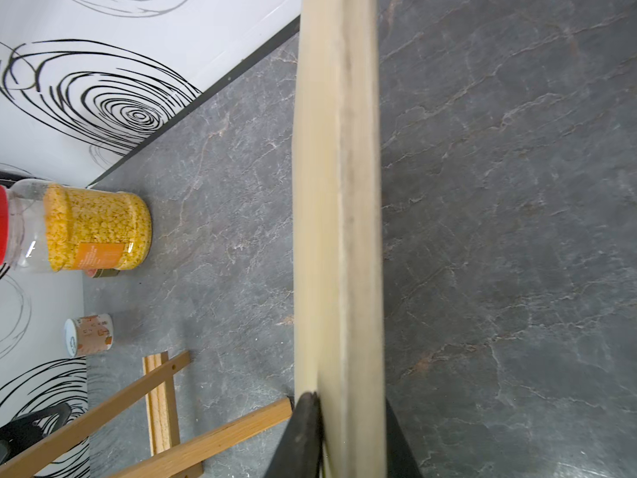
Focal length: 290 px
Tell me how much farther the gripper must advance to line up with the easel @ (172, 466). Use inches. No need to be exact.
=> 4 inches
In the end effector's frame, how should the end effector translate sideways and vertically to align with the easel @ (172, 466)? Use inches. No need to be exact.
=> left by 7 inches, down by 9 inches
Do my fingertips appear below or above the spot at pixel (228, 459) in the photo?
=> above
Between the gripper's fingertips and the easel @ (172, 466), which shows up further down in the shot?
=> the easel @ (172, 466)
